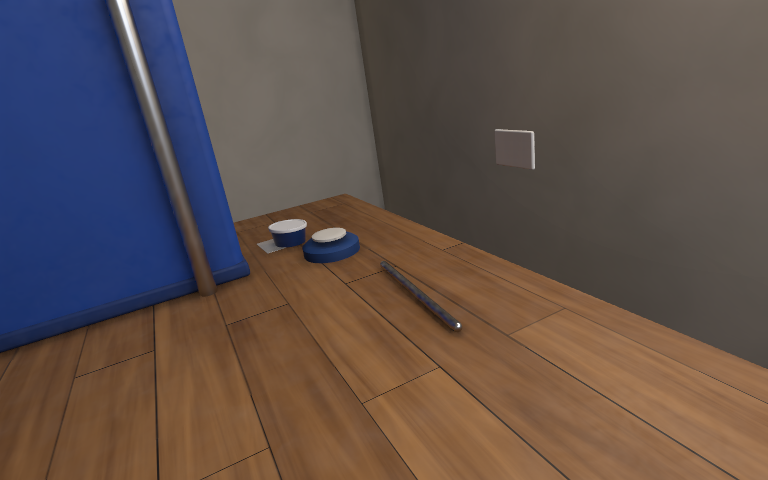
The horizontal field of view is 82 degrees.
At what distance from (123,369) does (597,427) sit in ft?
2.48

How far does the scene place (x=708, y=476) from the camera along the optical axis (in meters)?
0.44

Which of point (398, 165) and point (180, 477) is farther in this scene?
point (398, 165)

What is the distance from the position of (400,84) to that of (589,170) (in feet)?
3.74

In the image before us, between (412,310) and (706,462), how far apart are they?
0.47 m

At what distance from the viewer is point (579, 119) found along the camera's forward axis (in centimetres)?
132.3

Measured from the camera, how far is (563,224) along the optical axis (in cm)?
149.5

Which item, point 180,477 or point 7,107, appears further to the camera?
point 7,107

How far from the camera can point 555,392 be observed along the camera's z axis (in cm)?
57.5

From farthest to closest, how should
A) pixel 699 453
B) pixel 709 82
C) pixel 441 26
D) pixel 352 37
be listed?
pixel 352 37 > pixel 441 26 > pixel 709 82 > pixel 699 453

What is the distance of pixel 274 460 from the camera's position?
1.757 ft

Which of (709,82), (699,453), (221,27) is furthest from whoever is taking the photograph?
(221,27)

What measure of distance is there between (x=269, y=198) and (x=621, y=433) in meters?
2.16

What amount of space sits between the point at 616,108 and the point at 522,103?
0.35 metres

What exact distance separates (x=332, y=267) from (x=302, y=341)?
314mm

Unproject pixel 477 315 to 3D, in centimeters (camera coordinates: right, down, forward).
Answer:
(16.5, 13.3, 77.6)

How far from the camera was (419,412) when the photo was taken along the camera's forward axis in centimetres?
57.6

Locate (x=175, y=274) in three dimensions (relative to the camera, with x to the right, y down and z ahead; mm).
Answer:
(-480, 79, 1014)

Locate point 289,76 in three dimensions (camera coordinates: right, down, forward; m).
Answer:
(-0.493, -0.854, 2.298)

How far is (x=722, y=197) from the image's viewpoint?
1.04 metres

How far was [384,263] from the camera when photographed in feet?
3.30

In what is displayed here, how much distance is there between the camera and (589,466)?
1.533 feet

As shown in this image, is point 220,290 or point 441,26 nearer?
point 220,290
